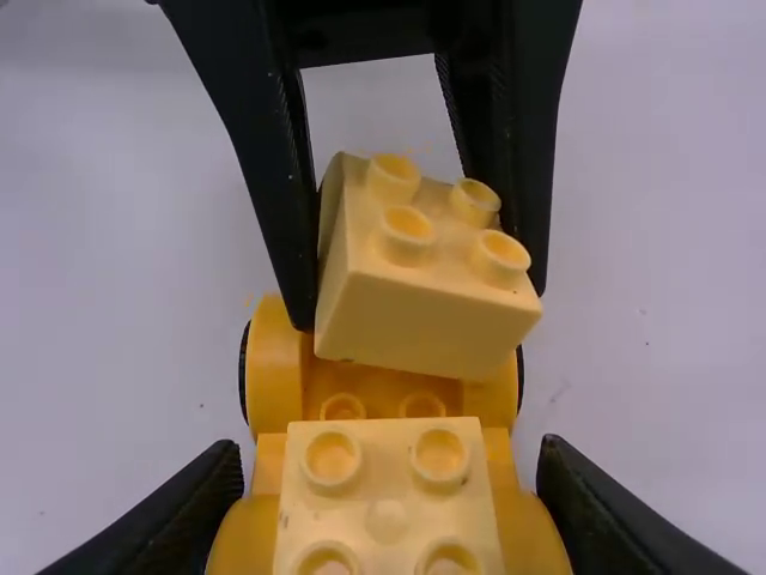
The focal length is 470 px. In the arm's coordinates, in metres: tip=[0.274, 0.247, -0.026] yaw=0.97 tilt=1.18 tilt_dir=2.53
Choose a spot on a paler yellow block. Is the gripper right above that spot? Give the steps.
Paler yellow block: pixel (426, 292)
Where the gripper would land: (387, 465)
Gap right in the image ≈ 0.005 m
Gap up in the image ≈ 0.010 m
Image right, in the arm's axes = (cos(yaw), sin(yaw)) = (cos(0.97), sin(0.97)) = (0.565, 0.825)
Image up, in the arm's axes = (-sin(yaw), cos(yaw)) = (-0.825, 0.565)
Move = gap right * image right + gap up * image up = 0.005 * (0.565, 0.825) + 0.010 * (-0.825, 0.565) = (-0.005, 0.010) m
Target = tip + move = (0.274, 0.247) + (-0.005, 0.010) = (0.269, 0.257) m
Length of the move = sqrt((-0.005)^2 + 0.010^2) = 0.011 m
Lined up (within 0.02 m)? 0.011 < 0.02, so yes
